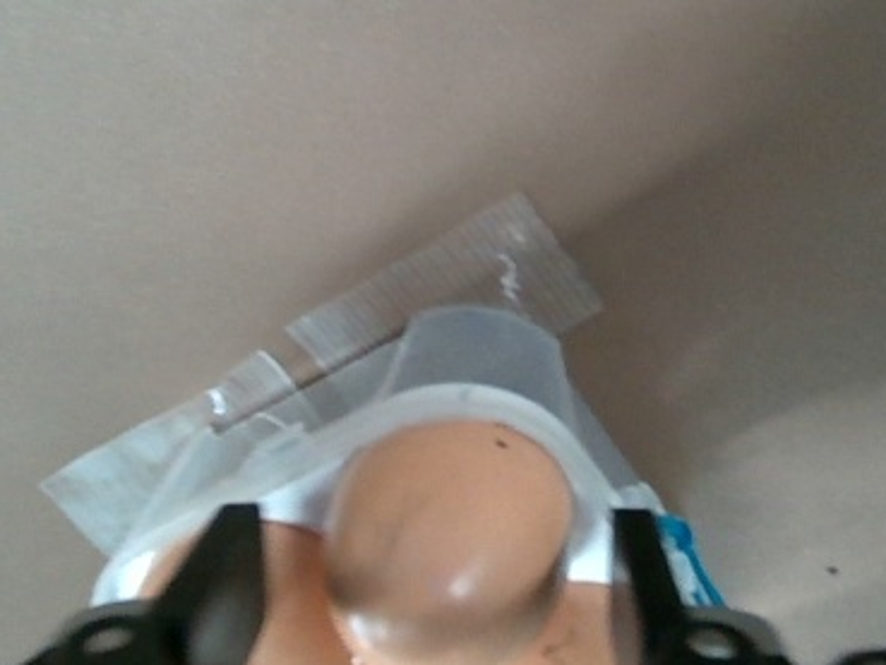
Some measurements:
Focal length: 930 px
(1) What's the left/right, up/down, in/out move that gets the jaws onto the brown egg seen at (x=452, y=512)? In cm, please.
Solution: 0.3 centimeters to the right, 1.4 centimeters up, 1.3 centimeters back
